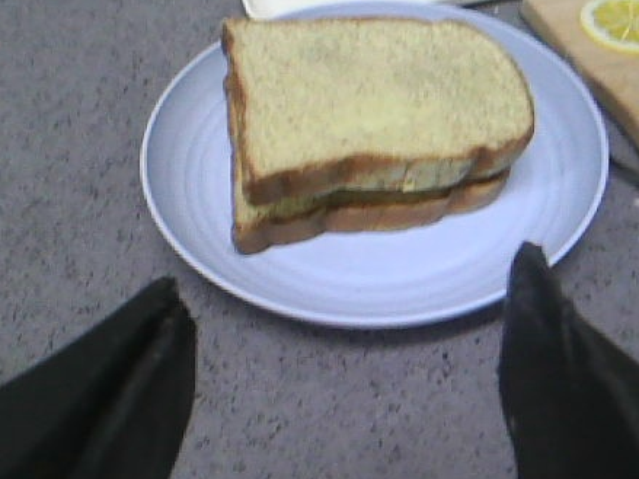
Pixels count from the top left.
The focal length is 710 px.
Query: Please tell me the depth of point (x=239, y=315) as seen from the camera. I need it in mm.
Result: 325 millimetres
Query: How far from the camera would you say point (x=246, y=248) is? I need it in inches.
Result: 13.0 inches
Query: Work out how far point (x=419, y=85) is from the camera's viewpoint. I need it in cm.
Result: 33.3 centimetres
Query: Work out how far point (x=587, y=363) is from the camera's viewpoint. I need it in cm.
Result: 9.0 centimetres
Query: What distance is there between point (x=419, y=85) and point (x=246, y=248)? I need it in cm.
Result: 11.2 centimetres
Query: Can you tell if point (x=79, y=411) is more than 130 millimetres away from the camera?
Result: no
